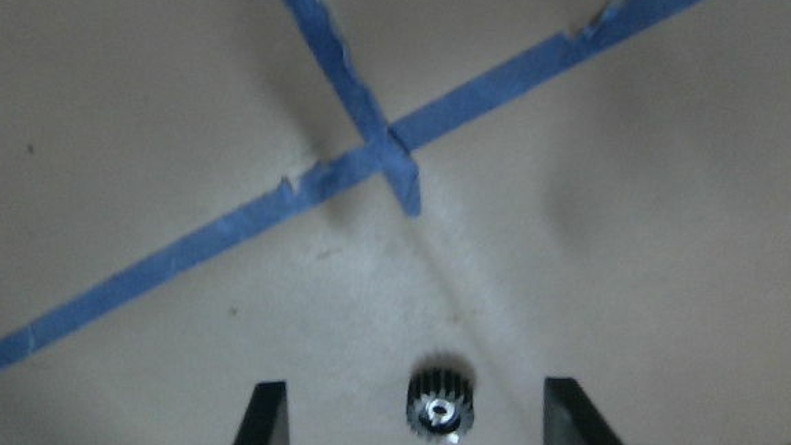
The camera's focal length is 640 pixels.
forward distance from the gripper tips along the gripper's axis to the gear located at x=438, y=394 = 4 cm
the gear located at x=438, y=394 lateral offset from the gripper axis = 1 cm right
